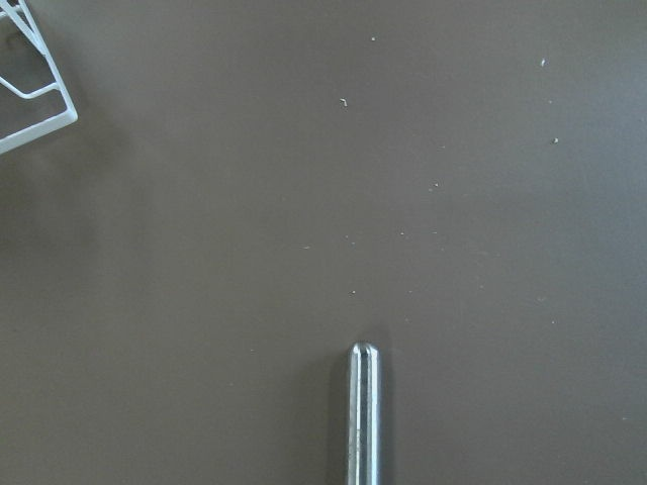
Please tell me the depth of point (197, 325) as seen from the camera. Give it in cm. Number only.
34
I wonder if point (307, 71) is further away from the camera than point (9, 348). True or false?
True
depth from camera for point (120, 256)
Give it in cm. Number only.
35
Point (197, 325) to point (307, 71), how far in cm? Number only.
22
